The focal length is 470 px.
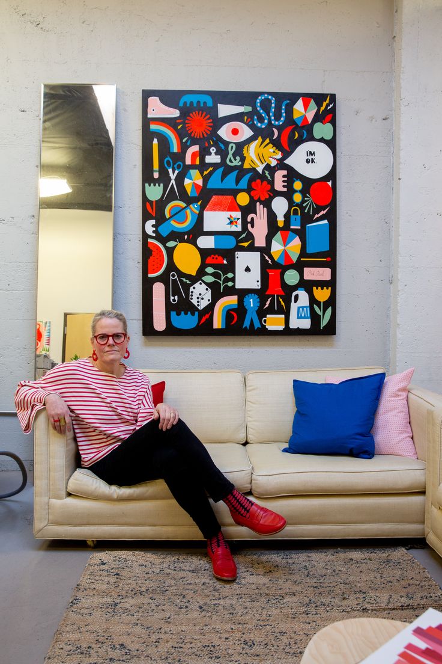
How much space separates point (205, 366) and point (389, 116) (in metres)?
2.01

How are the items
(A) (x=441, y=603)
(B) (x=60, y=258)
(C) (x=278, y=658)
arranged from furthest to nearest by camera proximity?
1. (B) (x=60, y=258)
2. (A) (x=441, y=603)
3. (C) (x=278, y=658)

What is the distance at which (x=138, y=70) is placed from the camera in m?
2.97

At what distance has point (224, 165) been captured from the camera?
9.66 ft

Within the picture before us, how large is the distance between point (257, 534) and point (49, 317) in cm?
177

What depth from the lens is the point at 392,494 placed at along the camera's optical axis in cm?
212

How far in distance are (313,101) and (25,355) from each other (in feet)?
8.01

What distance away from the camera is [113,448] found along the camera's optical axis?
2156 millimetres

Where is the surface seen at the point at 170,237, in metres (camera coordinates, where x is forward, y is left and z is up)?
(2.95, 0.32, 0.59)

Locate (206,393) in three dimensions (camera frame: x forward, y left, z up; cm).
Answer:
(263, 8, -34)

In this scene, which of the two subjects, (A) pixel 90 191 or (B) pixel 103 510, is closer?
(B) pixel 103 510

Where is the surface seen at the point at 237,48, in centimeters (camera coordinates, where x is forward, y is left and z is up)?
(299, -11, 180)

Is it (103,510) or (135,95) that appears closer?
(103,510)

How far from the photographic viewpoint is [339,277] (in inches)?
120

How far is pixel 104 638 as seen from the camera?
1492 mm

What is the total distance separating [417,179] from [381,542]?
6.94 feet

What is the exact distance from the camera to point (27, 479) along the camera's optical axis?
2906 mm

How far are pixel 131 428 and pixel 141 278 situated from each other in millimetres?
1130

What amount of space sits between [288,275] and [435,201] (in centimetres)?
102

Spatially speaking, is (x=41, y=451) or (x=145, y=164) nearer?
(x=41, y=451)

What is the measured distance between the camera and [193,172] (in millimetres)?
2943

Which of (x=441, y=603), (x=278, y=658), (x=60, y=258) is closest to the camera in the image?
(x=278, y=658)

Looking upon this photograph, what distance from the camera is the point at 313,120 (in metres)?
2.97
